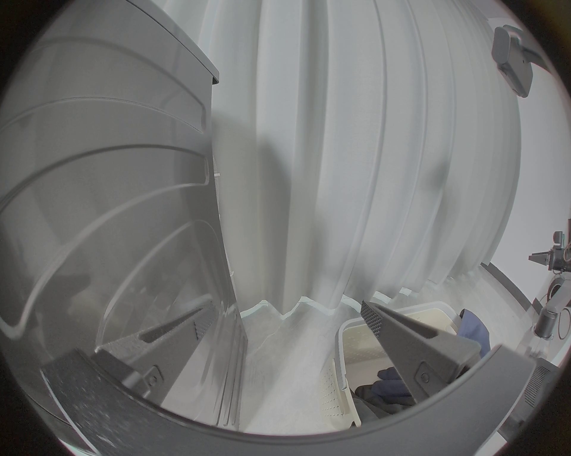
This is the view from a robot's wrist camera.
### How far back from the lens is the basket at column 351, row 339?
12.9 inches

### distance from camera to point column 265, row 324?
24.5 inches

### Give me the depth of point column 159, row 205.
5.0 inches

